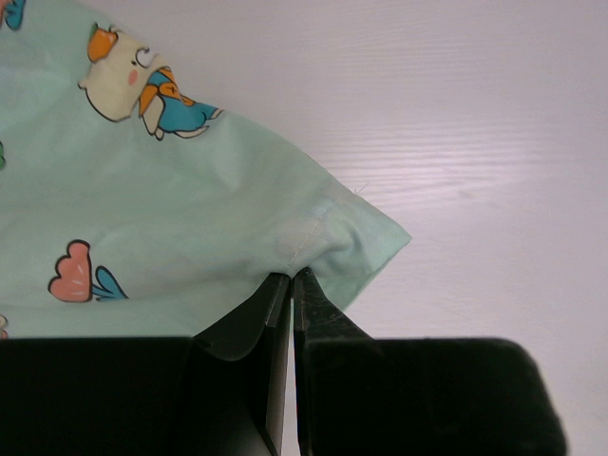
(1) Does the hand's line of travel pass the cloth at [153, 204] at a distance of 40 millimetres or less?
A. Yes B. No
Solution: B. No
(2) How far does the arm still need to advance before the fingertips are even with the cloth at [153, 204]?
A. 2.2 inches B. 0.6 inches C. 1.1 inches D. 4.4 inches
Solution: C. 1.1 inches
